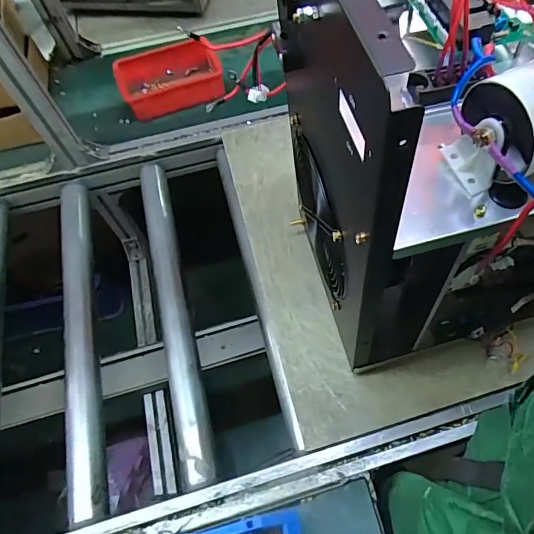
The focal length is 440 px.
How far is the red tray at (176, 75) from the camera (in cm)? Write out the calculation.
Edge pixels: (119, 92), (221, 63)
Physical span ≈ 21.5 cm
Span in pixels = √((221 − 119)² + (92 − 63)²) = 106 px
Distance = focal length × physical span / span in pixels = 440 × 21.5 / 106 = 89.2 cm
